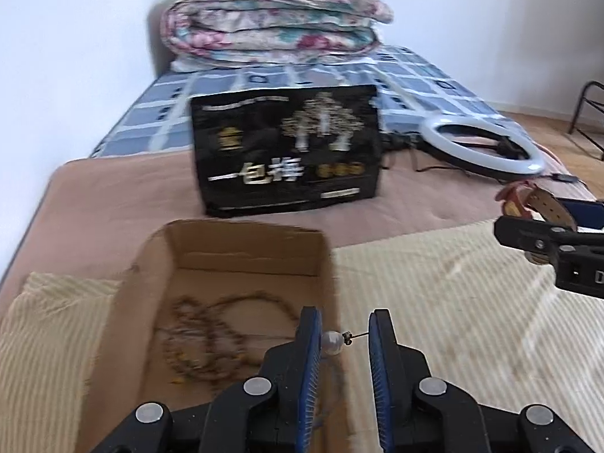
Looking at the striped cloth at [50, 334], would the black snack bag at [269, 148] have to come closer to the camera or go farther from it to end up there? closer
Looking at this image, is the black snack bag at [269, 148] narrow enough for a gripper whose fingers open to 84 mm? No
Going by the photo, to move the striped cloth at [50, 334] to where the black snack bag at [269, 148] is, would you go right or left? right
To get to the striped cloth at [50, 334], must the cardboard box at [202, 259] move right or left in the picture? left
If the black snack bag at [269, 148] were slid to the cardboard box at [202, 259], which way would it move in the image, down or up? down
